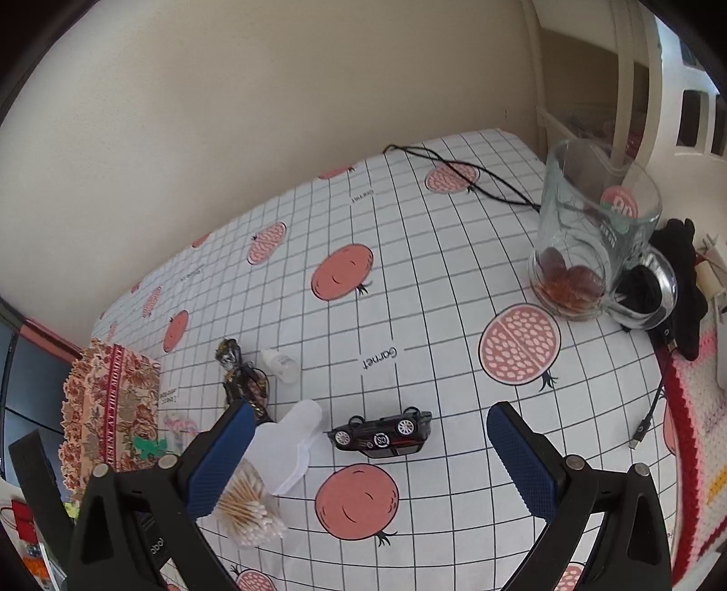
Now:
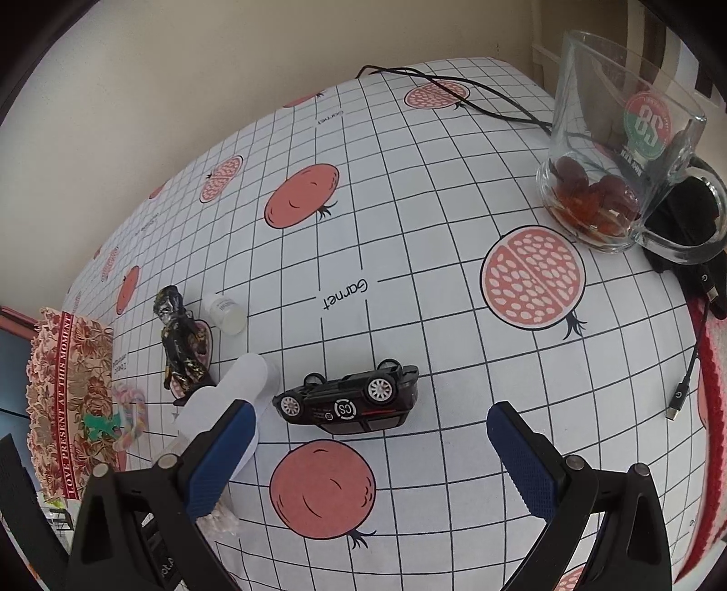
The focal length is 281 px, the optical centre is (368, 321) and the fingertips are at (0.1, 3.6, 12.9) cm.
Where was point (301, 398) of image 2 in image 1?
[350, 432]
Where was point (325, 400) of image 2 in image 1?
[367, 434]
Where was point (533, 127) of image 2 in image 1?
[530, 209]
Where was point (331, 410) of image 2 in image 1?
[371, 440]
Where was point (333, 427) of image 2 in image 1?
[371, 453]
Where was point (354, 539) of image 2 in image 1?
[380, 539]
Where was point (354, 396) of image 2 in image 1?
[387, 431]
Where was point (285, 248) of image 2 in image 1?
[331, 317]
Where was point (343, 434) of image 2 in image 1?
[378, 458]
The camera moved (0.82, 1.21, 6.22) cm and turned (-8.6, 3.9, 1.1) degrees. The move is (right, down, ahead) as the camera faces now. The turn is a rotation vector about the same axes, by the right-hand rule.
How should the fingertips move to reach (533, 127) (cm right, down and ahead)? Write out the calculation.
Same point in image 1: (530, 209)
Lens distortion: too large to triangulate
Depth by eye ≈ 16.7 cm
Right of the camera ≈ 14.2 cm
Down from the camera ≈ -16.8 cm
From the fingertips = (right, down, depth) - fingertips = (14.2, -16.8, 16.7) - (0.1, 3.6, 12.9) = (14.1, -20.4, 3.8) cm
Between the fingers? no
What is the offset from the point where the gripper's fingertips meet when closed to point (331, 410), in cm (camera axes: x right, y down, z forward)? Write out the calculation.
Same point in image 1: (371, 440)
Lens distortion: too large to triangulate
Depth by eye ≈ 11.5 cm
Right of the camera ≈ -1.6 cm
Down from the camera ≈ 3.8 cm
From the fingertips = (right, down, depth) - fingertips = (-1.6, 3.8, 11.5) - (0.1, 3.6, 12.9) = (-1.7, 0.2, -1.4) cm
Between the fingers? yes
